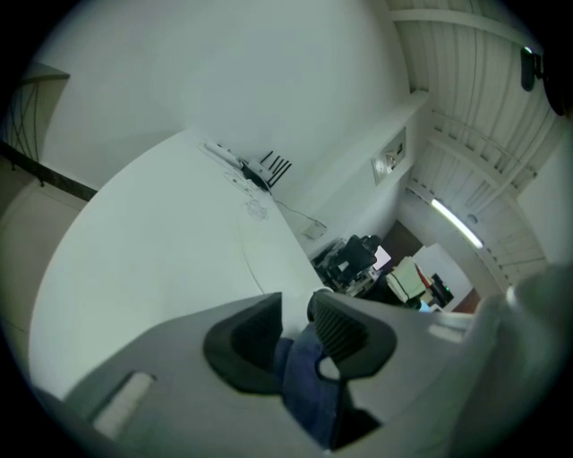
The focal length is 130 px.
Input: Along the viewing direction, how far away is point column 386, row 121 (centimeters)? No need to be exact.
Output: 93 centimeters
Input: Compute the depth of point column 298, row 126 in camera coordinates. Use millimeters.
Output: 811 millimeters
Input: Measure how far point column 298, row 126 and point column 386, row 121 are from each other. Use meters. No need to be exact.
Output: 0.93 meters
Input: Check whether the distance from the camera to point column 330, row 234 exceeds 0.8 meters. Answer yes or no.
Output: yes
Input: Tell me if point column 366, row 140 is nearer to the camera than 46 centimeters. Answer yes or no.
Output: no
